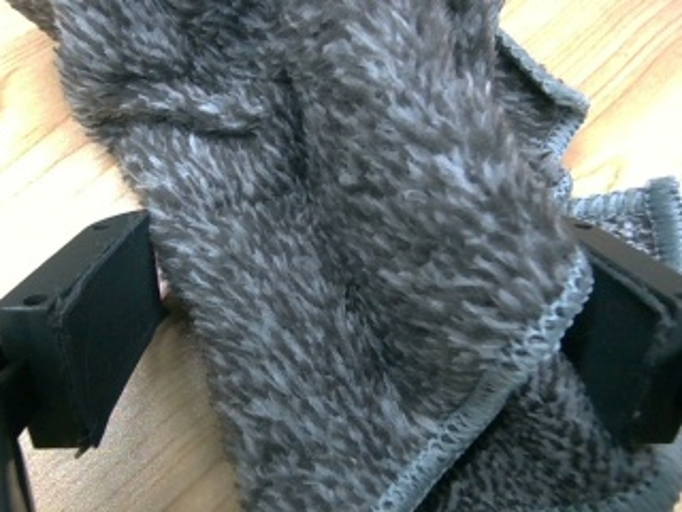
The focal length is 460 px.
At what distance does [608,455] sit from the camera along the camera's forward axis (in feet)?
0.22

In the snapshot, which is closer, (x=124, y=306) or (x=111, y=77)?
(x=124, y=306)

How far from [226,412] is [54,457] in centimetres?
4.0

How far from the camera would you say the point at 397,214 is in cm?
7.0

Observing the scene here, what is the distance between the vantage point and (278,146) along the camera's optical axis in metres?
0.09

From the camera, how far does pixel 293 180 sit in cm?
8.9

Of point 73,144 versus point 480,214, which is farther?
point 73,144

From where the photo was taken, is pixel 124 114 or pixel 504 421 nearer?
pixel 504 421

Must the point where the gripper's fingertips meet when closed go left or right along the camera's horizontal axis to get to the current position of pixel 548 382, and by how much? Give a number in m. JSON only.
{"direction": "right", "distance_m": 0.027}

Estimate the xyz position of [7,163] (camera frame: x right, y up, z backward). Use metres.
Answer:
(-0.082, 0.023, -0.107)

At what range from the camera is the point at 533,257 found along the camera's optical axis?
0.06 m

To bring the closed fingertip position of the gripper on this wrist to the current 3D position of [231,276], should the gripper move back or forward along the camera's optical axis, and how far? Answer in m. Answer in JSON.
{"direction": "back", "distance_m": 0.033}

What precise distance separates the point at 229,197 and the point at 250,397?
3.8cm

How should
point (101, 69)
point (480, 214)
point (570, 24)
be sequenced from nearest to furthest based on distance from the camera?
point (480, 214) < point (101, 69) < point (570, 24)

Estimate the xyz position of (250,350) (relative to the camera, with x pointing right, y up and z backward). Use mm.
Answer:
(-15, -15, -74)

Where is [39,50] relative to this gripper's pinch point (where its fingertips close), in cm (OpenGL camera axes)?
(-8.7, 6.5, -1.0)

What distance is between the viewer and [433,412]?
72 mm

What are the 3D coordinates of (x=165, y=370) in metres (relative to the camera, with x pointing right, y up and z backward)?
(-0.036, -0.023, -0.091)

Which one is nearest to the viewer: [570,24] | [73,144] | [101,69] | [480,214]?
[480,214]

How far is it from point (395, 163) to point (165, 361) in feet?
0.20

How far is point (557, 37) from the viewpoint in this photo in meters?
0.14

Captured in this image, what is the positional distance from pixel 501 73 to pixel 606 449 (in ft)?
0.26

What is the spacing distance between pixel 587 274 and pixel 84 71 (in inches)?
3.91

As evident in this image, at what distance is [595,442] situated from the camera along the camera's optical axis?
0.07 meters

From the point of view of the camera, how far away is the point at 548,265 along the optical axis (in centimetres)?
6.4

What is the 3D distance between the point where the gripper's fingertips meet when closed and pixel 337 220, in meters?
0.04
